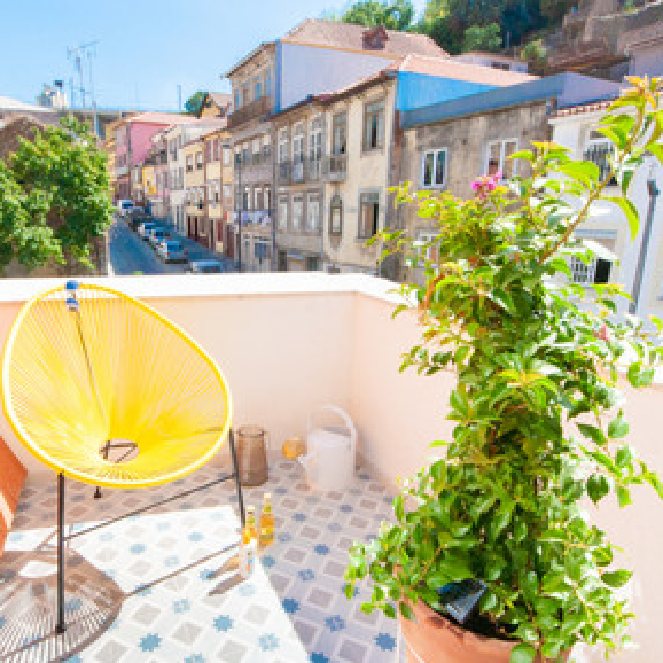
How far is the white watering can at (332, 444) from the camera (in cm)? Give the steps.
Endpoints: (339, 407), (321, 493)
True size ≈ 39.7 cm
Size in the image = sqrt((339 - 321)^2 + (493 - 407)^2) = 88 px
Focal length ≈ 470 px
Distance from the camera = focal length * true size / size in the image = 470 * 39.7 / 88 = 212.0 cm
